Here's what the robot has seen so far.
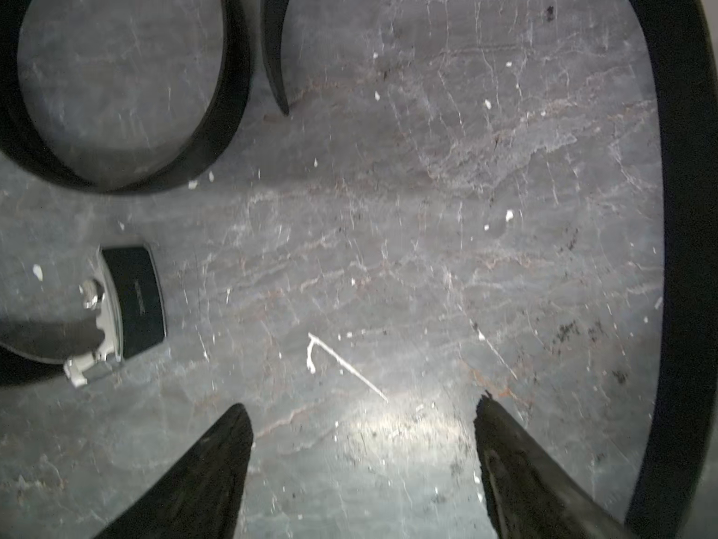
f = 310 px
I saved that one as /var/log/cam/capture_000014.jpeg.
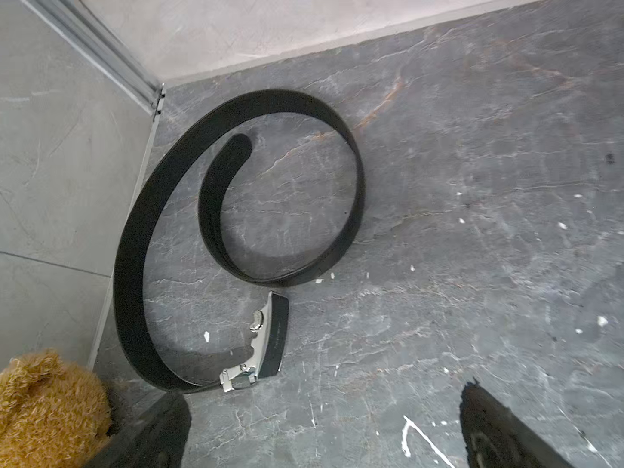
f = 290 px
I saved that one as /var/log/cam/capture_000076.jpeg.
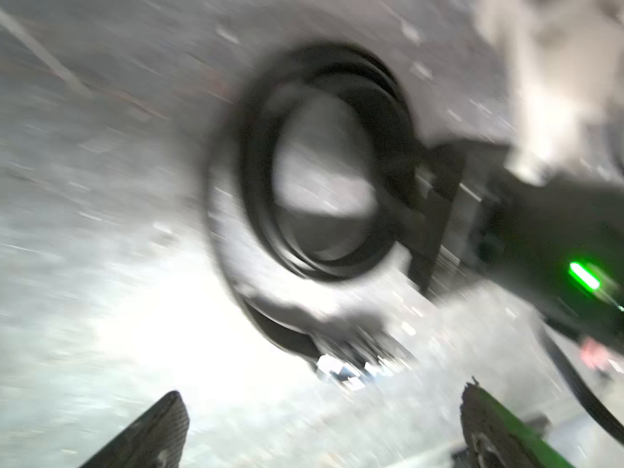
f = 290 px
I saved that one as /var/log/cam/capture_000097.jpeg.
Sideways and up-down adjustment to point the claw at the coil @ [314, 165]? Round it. 1 centimetre to the left / 5 centimetres up
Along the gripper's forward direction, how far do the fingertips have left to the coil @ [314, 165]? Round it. 14 centimetres
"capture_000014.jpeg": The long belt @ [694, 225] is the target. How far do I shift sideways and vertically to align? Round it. 20 centimetres to the right / 2 centimetres up
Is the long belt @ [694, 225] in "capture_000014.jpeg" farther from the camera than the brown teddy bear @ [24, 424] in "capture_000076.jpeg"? no
